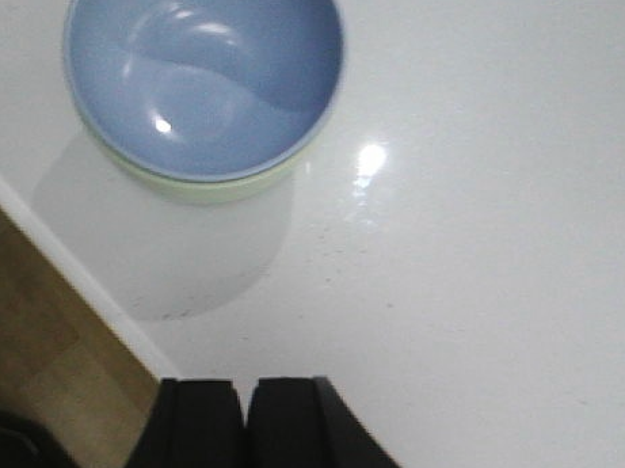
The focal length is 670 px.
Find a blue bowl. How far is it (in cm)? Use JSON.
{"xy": [205, 42], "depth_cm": 37.5}
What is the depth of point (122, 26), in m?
0.35
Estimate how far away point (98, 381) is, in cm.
108.7
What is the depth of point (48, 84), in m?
0.40
